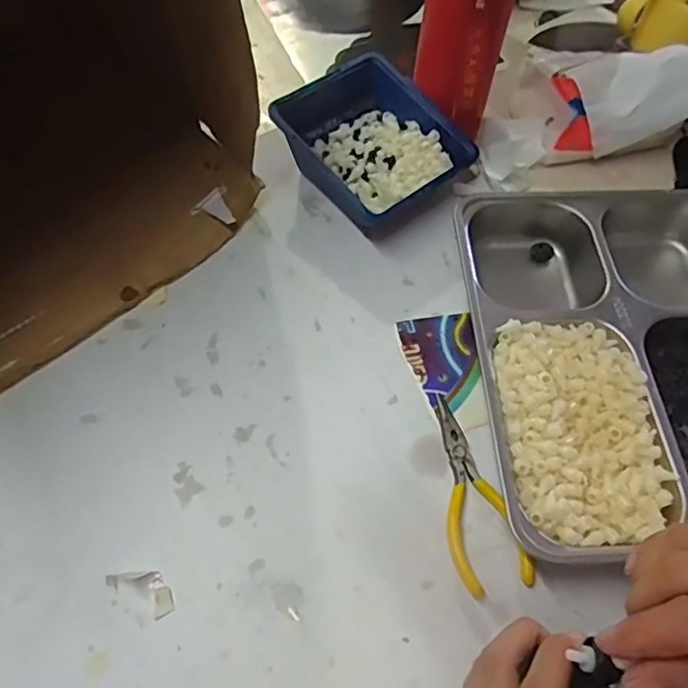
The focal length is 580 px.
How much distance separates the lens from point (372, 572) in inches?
14.20

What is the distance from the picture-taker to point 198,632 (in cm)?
34.4

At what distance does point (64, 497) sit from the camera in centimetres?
38.2

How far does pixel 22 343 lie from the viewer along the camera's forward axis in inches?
17.25

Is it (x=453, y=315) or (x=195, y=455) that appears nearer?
(x=195, y=455)

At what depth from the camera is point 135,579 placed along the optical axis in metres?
0.36

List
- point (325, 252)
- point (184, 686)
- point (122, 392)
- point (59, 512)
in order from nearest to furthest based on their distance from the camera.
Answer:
point (184, 686) → point (59, 512) → point (122, 392) → point (325, 252)

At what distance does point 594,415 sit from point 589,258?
135 mm

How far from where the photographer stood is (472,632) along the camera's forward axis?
338 millimetres

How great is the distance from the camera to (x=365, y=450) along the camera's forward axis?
0.40 m

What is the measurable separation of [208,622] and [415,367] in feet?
0.70

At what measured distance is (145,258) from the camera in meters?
0.48

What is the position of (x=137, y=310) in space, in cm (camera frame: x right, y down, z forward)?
(-16.3, -2.6, 45.5)

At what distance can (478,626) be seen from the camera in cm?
34.0

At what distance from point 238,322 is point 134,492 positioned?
0.472 feet

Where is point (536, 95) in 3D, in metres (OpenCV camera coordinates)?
(0.177, -0.228, 0.529)

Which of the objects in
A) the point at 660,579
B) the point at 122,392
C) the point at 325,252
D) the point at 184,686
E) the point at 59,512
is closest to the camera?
the point at 660,579

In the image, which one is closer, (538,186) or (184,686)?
(184,686)

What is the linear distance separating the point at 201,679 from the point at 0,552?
0.15 m

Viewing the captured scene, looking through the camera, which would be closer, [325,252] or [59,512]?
[59,512]

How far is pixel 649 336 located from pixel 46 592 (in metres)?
0.43

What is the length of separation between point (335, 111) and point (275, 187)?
0.09 m

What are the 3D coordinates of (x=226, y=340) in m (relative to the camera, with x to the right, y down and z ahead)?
(-0.090, -0.003, 0.442)
